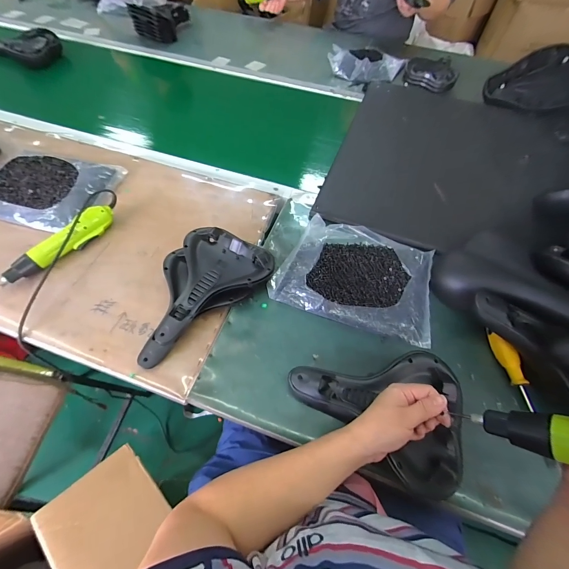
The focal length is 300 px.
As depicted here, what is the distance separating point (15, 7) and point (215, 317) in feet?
5.98

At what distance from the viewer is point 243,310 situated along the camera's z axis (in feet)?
1.84

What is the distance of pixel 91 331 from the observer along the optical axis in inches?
21.00

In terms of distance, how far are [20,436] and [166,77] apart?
66.59 inches

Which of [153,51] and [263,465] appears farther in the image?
[153,51]

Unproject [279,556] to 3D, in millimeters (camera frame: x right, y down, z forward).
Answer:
(-4, 215, 233)

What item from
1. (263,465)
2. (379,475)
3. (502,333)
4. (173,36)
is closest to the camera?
(263,465)

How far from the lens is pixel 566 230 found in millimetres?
479

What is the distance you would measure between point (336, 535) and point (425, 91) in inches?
46.02

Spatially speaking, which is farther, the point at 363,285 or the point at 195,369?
the point at 363,285

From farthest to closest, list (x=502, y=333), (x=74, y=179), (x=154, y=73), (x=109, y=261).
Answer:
1. (x=154, y=73)
2. (x=74, y=179)
3. (x=109, y=261)
4. (x=502, y=333)

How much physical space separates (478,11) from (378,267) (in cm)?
252.4

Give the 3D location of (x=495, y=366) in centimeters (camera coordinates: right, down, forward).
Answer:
(36.2, 14.1, 50.6)

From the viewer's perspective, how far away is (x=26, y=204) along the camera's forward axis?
25.73 inches

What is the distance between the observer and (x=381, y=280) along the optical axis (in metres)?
0.58

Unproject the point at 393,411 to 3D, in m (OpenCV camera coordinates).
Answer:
(0.133, 0.154, 0.357)

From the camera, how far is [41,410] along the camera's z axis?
2.088 ft

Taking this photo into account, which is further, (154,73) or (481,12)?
(481,12)

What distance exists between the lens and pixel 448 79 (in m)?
0.95

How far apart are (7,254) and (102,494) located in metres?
0.53

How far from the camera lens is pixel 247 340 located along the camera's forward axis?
1.743 ft

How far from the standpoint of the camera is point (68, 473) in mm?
972

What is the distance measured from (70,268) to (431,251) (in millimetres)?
739
